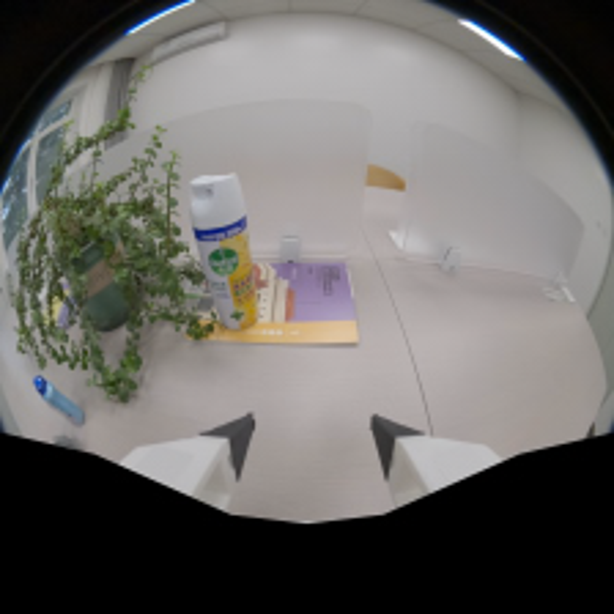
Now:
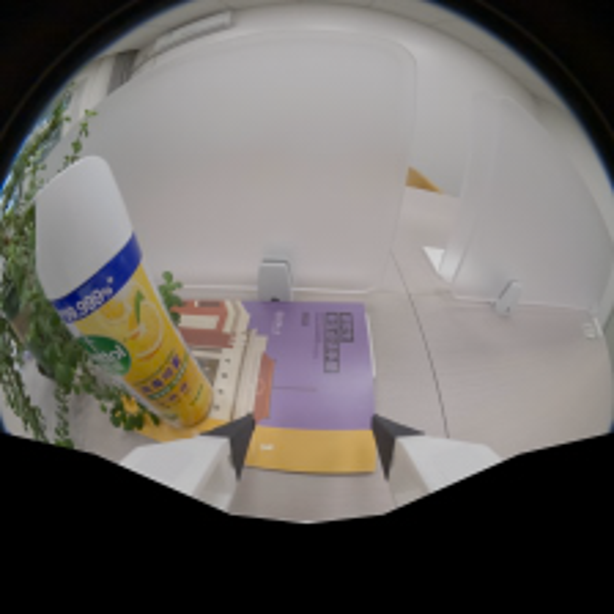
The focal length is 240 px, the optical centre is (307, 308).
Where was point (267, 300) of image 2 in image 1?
[285, 262]
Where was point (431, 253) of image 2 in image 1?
[392, 232]
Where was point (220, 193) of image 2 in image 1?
[259, 196]
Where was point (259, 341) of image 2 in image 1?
[284, 282]
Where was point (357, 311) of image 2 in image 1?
[341, 266]
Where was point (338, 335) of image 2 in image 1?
[331, 277]
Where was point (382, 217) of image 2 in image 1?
[353, 209]
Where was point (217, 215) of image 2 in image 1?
[256, 209]
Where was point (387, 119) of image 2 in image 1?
[354, 153]
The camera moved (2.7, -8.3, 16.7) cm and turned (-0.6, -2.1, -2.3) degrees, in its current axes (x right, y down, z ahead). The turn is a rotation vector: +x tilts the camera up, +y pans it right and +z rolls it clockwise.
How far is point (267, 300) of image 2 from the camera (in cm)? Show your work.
Same point in image 1: (285, 262)
Lens distortion: small
Without the rotation = (285, 262) rotated by (0.6, 2.1, 2.3) degrees = (296, 259)
Shift in y = 259 - 300 = -41 px
Pixels from centre = 259 - 308 = -49 px
Depth = (focal length · move down - pixels from centre · move ahead) / shift = (240 · (-8.3) - (-49) · 16.7) / (-41) = (-1992 - (-818.3)) / (-41) = -1173.7 / (-41) = 28.6 cm
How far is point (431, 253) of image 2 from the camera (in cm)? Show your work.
Same point in image 1: (392, 232)
Lens distortion: too large to triangulate
Estimated depth ≈ 38.3 cm
